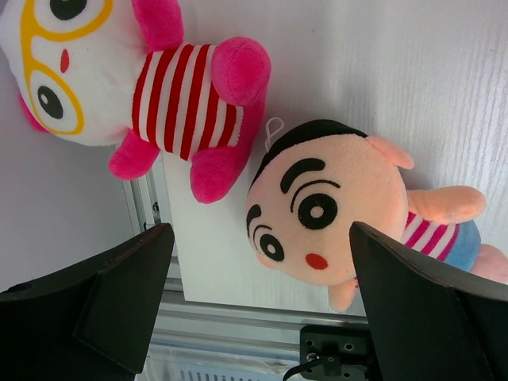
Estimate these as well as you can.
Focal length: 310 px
I need to move sideways to line up with the peach-headed doll @ x=329, y=176, and the move is 1.5 inches right.
The gripper's remaining advance to be level with the striped shirt @ x=180, y=115 is 3.4 inches.
Projected onto the approach axis, the distance from the fingertips to the peach-headed doll @ x=329, y=176 comes to 1.3 inches.
The horizontal offset in the image from the tool tip to the striped shirt @ x=180, y=115 is 2.1 inches left.
